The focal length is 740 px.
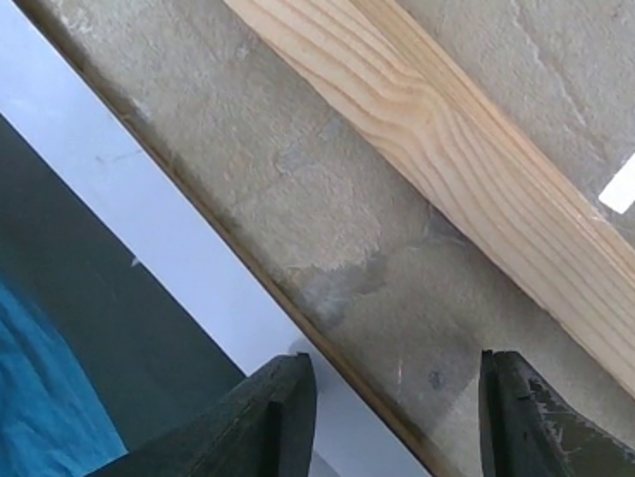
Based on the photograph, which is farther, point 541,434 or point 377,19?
point 377,19

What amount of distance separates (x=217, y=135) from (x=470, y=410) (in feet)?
0.26

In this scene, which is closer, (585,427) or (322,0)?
(585,427)

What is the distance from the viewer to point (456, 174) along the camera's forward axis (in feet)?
0.46

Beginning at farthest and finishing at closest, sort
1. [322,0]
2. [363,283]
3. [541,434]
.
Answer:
1. [363,283]
2. [322,0]
3. [541,434]

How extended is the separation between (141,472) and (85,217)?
2.86 inches

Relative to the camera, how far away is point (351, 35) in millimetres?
134

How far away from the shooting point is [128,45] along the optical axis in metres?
0.14

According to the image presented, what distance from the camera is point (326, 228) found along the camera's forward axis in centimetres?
15.1

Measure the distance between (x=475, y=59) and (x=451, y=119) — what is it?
13 millimetres

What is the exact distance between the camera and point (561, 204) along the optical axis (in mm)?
141

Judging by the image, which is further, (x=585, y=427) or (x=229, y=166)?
(x=229, y=166)

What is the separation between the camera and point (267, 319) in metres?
0.15

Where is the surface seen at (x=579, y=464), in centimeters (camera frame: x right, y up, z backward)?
(3.1, -2.7, -8.4)

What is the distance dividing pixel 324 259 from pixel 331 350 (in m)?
0.02

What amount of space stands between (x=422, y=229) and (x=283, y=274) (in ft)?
0.10

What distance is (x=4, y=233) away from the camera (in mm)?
153

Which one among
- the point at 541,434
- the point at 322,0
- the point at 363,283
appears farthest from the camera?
the point at 363,283

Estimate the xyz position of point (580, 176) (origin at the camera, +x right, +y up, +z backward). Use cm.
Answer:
(5.3, 1.2, -14.2)

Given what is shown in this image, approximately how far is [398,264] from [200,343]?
0.143 feet

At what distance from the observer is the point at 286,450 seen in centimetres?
12.1

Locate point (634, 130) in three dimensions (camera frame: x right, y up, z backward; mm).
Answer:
(62, 22, -138)

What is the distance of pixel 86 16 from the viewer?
14.3 centimetres
